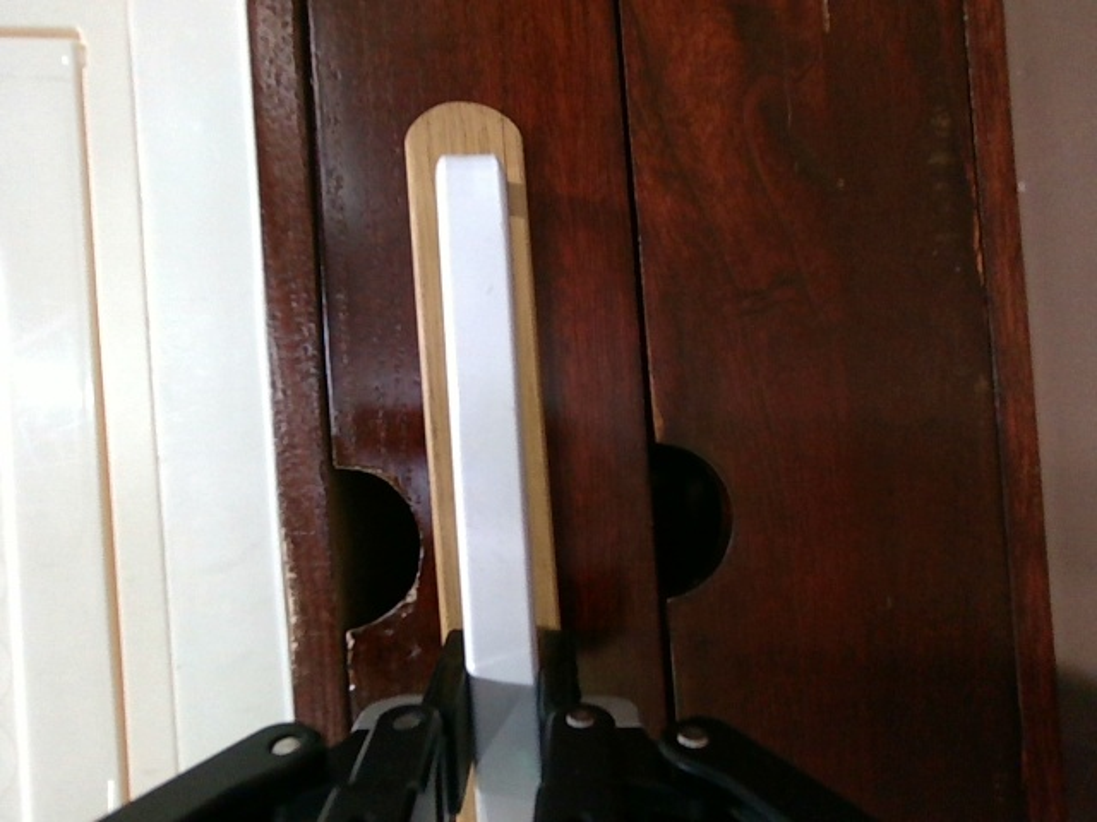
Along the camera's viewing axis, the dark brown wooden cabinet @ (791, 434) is 18 cm out.
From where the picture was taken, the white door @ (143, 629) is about 16 cm away.
